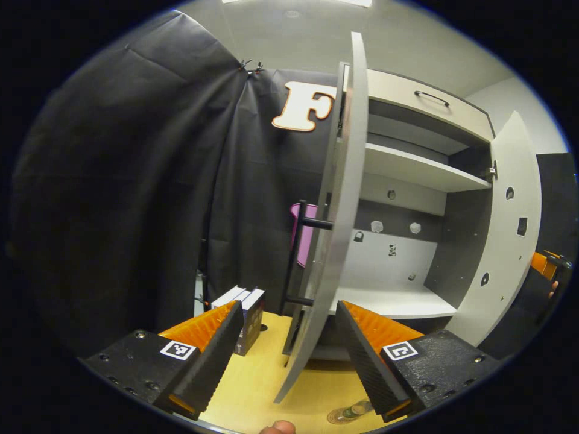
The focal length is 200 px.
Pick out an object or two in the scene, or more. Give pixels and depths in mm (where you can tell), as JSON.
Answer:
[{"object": "white cabinet", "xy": [418, 169], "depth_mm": 435}, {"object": "small clear bottle", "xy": [355, 410]}, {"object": "yellow table", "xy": [255, 386]}]

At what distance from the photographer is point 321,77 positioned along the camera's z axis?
2.109 feet

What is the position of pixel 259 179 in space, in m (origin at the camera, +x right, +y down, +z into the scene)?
(-0.117, -0.167, 0.732)

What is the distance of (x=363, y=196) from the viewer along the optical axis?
64.9 cm

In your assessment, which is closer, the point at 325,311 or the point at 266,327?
the point at 325,311

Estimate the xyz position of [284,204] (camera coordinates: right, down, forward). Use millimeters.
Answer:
(-18, -57, 743)

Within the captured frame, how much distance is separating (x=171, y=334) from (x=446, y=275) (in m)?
0.738

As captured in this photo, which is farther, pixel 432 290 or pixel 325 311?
pixel 432 290

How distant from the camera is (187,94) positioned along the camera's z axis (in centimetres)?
43.8

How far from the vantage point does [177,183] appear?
55.4 centimetres

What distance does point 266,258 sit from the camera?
2.522ft

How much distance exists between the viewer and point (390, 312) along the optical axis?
1.315ft

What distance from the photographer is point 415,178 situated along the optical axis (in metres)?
0.527

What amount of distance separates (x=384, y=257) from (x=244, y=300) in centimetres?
51.6

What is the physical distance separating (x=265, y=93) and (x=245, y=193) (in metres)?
0.534

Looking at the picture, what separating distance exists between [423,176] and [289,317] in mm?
888

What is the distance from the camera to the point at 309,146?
697 mm

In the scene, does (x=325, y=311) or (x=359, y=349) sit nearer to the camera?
(x=359, y=349)
